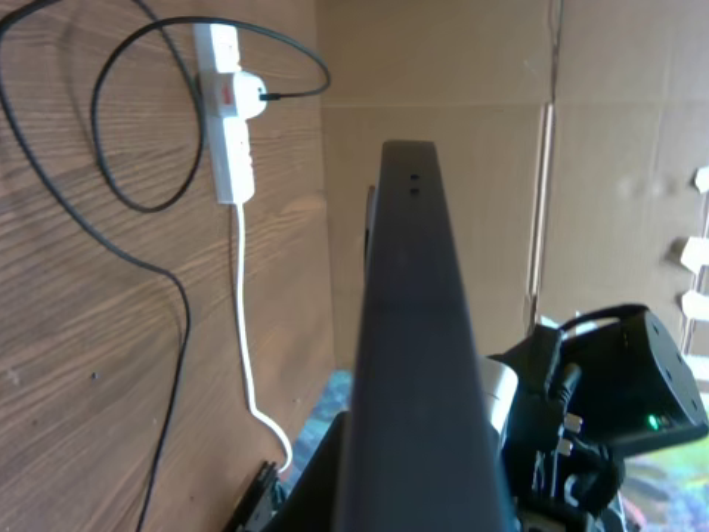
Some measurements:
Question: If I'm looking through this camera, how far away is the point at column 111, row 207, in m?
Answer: 0.424m, roughly.

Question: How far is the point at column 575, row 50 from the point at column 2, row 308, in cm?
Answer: approx 89.5cm

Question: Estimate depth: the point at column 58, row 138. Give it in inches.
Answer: Depth: 14.5in.

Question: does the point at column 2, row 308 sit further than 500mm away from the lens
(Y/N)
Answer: N

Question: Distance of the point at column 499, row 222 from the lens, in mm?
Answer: Somewhere near 949mm.

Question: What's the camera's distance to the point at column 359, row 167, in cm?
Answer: About 98.4cm from the camera.

